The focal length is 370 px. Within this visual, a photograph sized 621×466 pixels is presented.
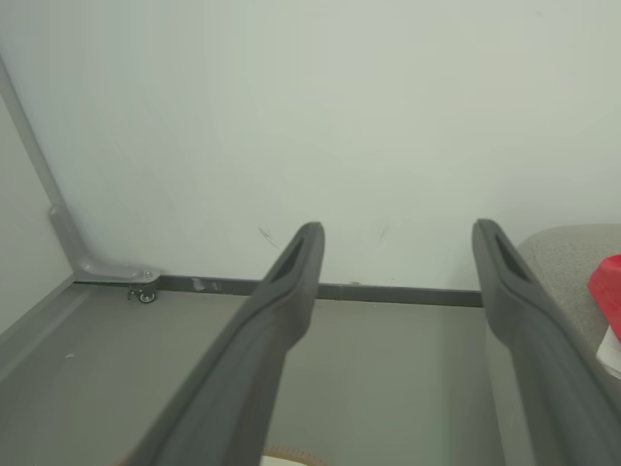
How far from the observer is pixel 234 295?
1.031m

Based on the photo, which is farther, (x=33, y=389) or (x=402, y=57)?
(x=33, y=389)

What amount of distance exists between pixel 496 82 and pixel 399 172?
0.774 feet

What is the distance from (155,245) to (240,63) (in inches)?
20.61

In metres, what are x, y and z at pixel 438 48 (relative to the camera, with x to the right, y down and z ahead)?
(0.212, -0.307, 0.607)

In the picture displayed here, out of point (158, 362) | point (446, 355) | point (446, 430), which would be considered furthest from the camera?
point (158, 362)

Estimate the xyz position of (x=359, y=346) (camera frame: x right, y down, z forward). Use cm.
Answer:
(10.8, 25.3, 82.4)

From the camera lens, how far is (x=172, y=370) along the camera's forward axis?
0.843m

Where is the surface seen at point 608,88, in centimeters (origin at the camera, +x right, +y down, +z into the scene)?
(48.8, -24.2, 54.7)

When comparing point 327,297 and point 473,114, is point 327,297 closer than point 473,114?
No

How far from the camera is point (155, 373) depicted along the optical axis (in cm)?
84.4

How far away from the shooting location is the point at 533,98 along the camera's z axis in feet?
1.948

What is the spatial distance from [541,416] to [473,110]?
67.7 cm

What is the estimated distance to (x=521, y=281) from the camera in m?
0.078

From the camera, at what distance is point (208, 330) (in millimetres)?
932

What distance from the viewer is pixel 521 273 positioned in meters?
0.082

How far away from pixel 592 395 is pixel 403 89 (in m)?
0.677

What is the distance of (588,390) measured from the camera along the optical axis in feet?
0.177

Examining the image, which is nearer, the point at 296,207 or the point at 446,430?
the point at 446,430

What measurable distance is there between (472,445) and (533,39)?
0.685 meters

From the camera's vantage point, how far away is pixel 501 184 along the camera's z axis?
68.4 cm

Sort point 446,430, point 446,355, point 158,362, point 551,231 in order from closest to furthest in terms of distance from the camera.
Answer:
point 551,231 < point 446,430 < point 446,355 < point 158,362

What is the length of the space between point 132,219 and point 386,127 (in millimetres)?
665
